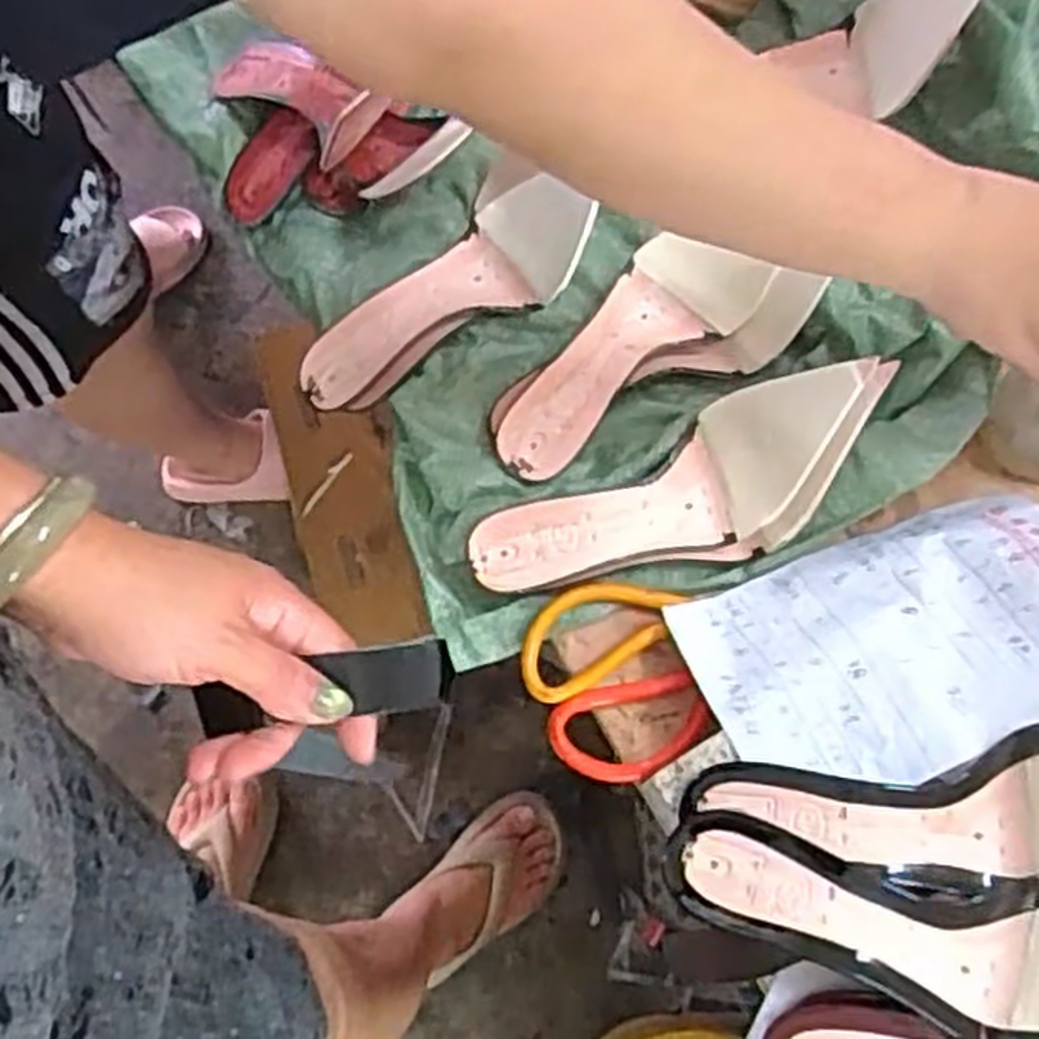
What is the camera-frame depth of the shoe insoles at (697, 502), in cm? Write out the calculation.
Opposite edges: (475, 579), (898, 366)
Real size parallel to the image plane ~ 26.0 cm
Size in the image = sqrt((898 - 475)**2 + (579 - 366)**2) = 474 px
Focal length ~ 1050 px
Distance from the camera = focal length * real size / size in the image = 1050 * 26.0 / 474 = 57.6 cm
